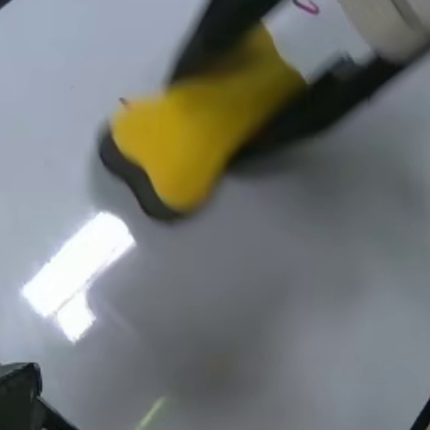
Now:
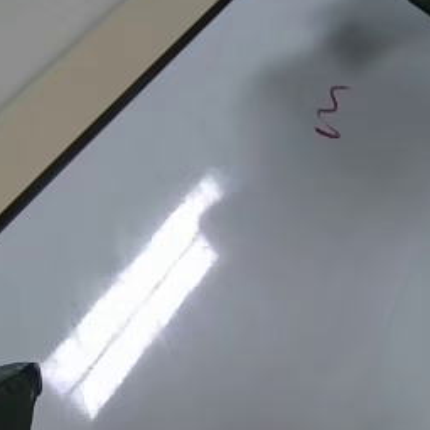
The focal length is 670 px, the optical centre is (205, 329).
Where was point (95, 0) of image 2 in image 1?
out of view
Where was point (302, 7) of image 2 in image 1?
out of view
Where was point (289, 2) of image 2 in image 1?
out of view
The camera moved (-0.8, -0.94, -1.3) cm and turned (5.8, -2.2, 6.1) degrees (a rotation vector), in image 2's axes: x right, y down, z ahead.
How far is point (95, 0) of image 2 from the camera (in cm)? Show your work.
In image 1: out of view, so can't triangulate
Estimated depth ≈ 38.5 cm
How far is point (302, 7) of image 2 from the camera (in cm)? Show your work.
In image 1: out of view, so can't triangulate
Estimated depth ≈ 25.4 cm
